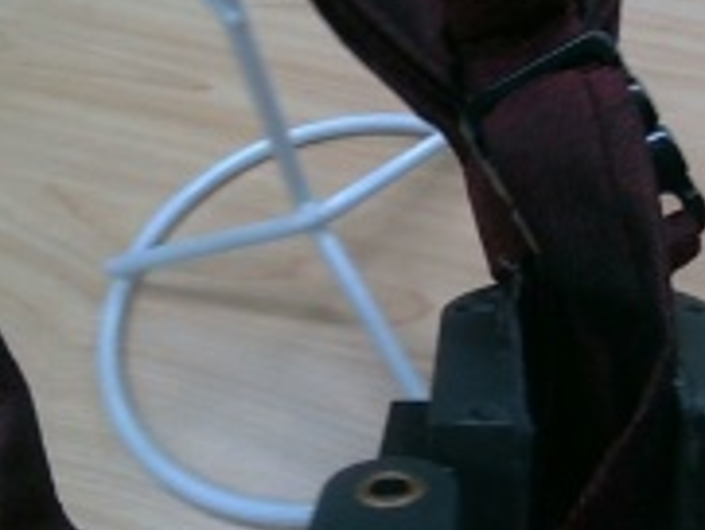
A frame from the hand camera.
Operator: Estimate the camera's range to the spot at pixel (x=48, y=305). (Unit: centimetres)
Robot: about 27.0 centimeters
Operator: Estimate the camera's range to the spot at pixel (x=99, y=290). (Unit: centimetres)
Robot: about 26.9 centimeters
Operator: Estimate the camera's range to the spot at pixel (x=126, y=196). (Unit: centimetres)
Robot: about 29.2 centimeters
